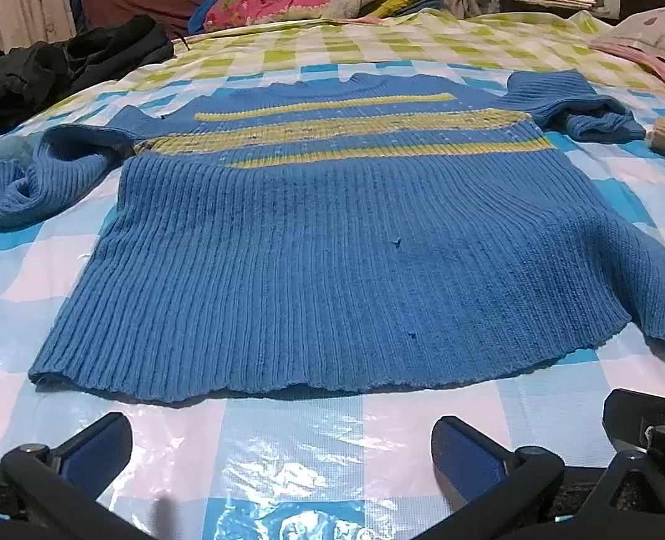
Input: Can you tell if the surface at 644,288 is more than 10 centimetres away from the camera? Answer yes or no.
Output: yes
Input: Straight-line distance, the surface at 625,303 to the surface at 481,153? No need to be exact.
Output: about 17 centimetres
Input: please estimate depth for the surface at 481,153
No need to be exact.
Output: about 34 centimetres
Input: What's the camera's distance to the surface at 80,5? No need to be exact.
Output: about 190 centimetres
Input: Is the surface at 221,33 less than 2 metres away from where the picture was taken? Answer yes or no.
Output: yes
